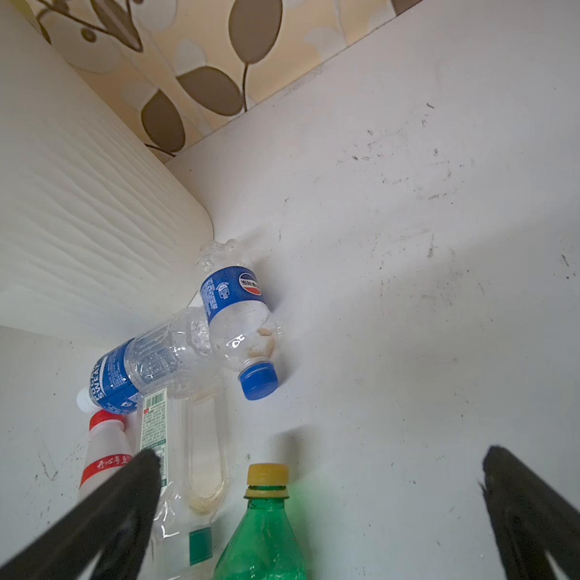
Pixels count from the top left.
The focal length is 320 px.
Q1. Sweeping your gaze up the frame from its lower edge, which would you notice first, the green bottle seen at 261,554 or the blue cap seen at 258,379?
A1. the green bottle

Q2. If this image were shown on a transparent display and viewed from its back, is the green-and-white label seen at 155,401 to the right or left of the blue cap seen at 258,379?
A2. right

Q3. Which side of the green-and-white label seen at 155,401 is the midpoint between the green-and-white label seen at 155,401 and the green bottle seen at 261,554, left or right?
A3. right

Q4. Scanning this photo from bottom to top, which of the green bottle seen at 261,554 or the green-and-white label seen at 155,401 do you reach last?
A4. the green-and-white label

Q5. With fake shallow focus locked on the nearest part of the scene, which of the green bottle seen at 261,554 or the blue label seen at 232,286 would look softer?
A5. the blue label

